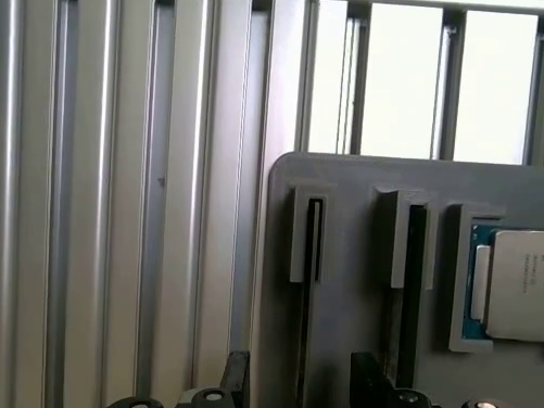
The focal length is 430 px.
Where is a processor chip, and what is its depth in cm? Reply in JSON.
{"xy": [540, 267], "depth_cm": 16.0}
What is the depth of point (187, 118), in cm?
17.8
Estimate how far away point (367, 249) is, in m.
0.175
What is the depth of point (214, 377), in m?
0.185
